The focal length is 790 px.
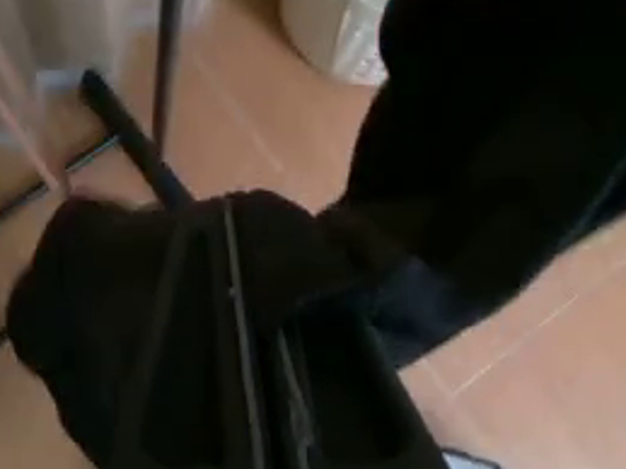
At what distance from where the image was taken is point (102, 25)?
1180 millimetres

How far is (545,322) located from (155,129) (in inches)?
30.30

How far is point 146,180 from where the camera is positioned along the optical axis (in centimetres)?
135.4

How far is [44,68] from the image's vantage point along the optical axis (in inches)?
51.56

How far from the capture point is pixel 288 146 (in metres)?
1.431

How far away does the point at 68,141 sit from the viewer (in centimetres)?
135.5

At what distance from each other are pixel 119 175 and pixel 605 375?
0.912 m

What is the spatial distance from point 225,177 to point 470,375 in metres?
0.541

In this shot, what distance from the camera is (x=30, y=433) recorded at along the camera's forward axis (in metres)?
1.229

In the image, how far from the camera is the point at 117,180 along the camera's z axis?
1.350 meters

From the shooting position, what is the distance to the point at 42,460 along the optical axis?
1.223 m

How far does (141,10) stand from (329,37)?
0.348 metres

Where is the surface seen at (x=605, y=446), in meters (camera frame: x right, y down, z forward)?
(0.487, 0.360, 1.424)

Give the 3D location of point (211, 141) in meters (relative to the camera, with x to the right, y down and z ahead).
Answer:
(-0.184, -0.166, 1.406)

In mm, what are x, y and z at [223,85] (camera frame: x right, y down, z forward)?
(-166, -270, 1438)

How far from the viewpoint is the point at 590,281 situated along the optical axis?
1.501 meters
